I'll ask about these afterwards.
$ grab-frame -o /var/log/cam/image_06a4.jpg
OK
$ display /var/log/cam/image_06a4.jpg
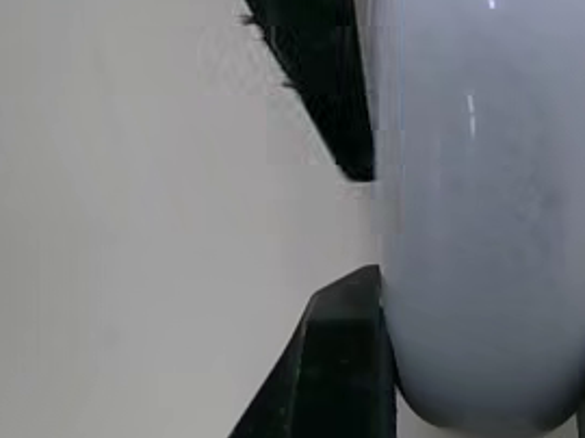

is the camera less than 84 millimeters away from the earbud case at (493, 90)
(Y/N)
Y
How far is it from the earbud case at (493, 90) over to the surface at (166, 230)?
119 millimeters
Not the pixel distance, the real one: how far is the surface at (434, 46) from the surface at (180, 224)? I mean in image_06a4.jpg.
115 millimeters
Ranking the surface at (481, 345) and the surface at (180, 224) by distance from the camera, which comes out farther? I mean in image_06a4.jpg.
The surface at (180, 224)
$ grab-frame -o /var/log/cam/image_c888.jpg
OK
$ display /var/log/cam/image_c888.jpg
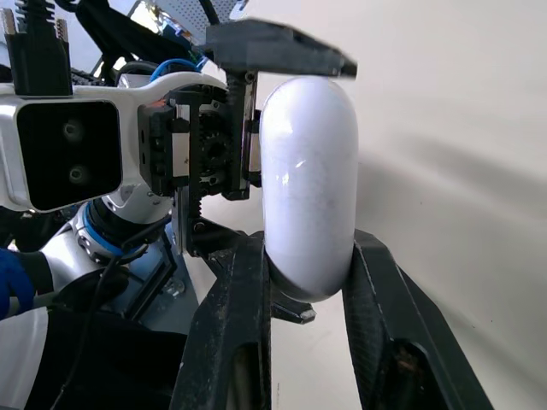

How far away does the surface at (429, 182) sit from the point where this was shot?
219 millimeters
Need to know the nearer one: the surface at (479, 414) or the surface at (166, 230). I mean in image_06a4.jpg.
The surface at (479, 414)
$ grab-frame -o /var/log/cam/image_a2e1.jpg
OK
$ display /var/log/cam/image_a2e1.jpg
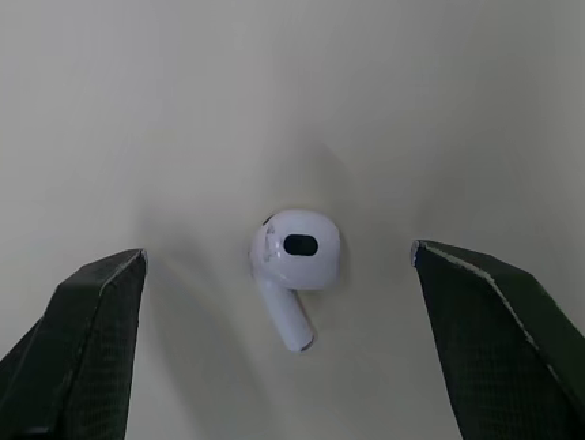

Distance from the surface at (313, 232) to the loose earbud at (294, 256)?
6 millimeters
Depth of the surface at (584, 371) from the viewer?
66 millimeters
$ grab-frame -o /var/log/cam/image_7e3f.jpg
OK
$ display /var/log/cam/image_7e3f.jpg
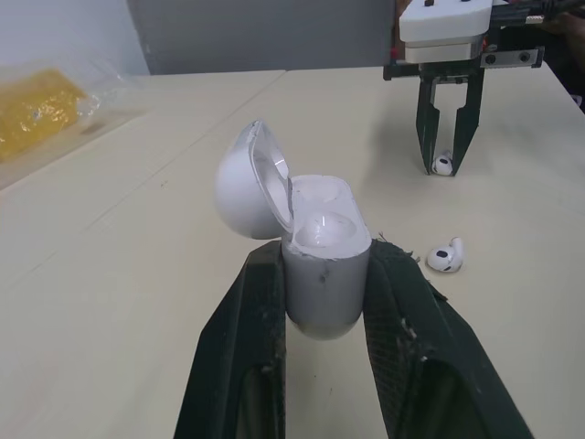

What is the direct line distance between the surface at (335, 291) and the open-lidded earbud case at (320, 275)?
6 millimeters
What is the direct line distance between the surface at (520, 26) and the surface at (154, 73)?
792 millimeters
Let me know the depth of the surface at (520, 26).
221 millimeters
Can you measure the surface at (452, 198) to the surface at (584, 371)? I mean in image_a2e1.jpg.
45 millimeters
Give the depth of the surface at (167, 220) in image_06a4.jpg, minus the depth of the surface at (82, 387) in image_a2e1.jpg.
112 millimeters
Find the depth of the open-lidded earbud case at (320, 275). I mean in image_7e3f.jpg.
78 millimeters
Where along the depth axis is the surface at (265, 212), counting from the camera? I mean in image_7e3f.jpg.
82 millimeters
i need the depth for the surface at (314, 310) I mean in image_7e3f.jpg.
83 millimeters
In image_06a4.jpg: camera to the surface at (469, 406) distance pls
75 millimeters
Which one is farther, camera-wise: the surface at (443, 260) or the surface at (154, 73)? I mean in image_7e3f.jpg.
The surface at (154, 73)
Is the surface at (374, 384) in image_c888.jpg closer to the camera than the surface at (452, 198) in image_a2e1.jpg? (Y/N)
Y
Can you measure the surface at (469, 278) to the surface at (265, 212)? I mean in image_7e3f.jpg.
157 millimeters
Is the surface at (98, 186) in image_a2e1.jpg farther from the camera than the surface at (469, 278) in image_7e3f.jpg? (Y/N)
N
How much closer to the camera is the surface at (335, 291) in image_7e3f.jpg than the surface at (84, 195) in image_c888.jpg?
64 millimeters
